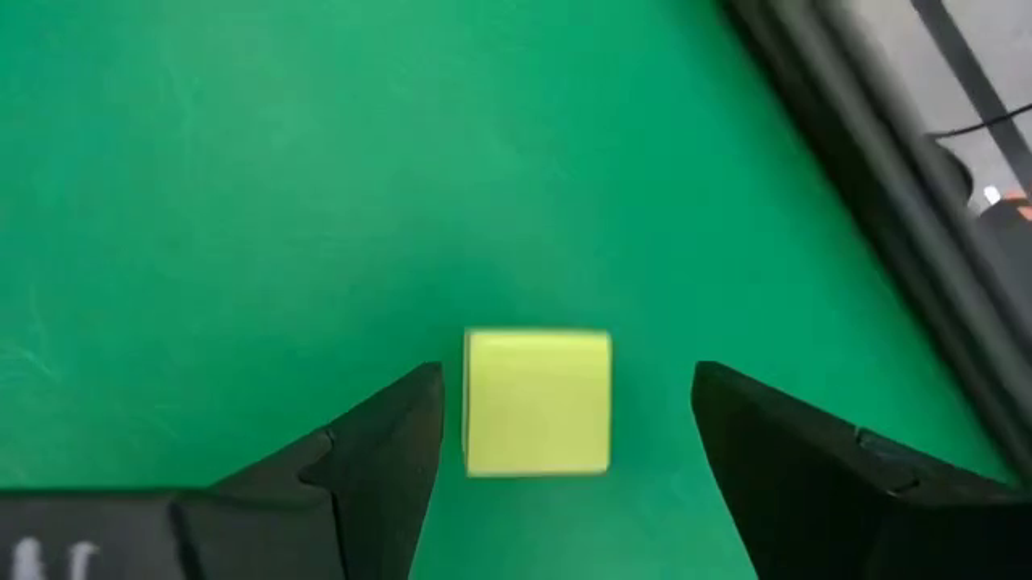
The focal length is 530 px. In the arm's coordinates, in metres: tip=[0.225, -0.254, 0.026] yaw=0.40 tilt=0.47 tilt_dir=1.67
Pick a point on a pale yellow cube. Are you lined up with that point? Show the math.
Pale yellow cube: pixel (537, 401)
Where the gripper would land: (571, 382)
Gap right in the image ≈ -0.007 m
Gap up in the image ≈ -0.004 m
Image right, in the arm's axes = (cos(yaw), sin(yaw)) = (cos(0.40), sin(0.40)) = (0.921, 0.389)
Image up, in the arm's axes = (-sin(yaw), cos(yaw)) = (-0.389, 0.921)
Move = gap right × image right + gap up × image up = -0.007 × (0.921, 0.389) + (-0.004) × (-0.389, 0.921) = (-0.005, -0.006) m
Target = tip + move = (0.225, -0.254) + (-0.005, -0.006) = (0.220, -0.260) m
Distance to move = √((-0.005)² + (-0.006)²) = 0.008 m
Lined up (within 0.02 m)? 0.008 < 0.02, so yes
